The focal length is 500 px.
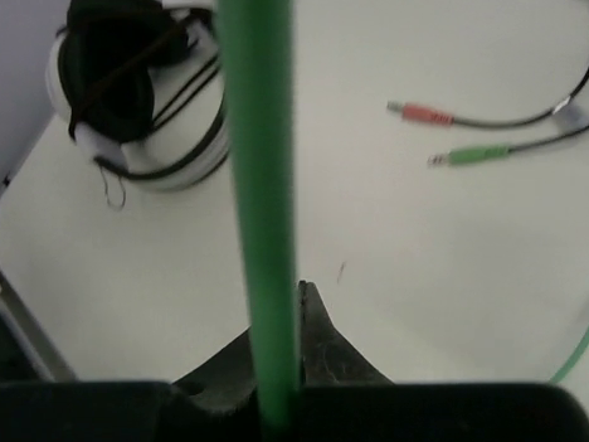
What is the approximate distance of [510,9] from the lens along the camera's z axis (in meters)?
0.314

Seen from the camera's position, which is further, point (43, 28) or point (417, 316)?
point (43, 28)

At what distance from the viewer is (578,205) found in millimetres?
252

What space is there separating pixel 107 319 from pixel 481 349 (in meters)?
0.297

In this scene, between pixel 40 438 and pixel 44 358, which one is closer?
pixel 40 438

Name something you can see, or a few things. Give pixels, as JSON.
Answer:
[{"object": "cable", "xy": [252, 115]}]

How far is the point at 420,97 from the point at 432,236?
0.098 metres

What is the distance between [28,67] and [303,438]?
0.688 m

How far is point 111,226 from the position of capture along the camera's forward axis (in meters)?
0.451

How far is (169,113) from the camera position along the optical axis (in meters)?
0.463

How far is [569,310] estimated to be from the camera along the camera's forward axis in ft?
0.778

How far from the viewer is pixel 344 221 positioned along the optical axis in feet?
1.066

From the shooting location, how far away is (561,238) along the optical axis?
251 mm

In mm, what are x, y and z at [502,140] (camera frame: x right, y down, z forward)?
(122, -47, 286)

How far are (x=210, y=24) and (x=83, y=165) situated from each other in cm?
20.5

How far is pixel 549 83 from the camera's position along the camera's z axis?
283 mm

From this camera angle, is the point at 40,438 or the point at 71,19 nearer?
the point at 40,438

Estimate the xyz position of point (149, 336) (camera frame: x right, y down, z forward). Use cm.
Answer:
(-11.0, 8.8, 38.0)
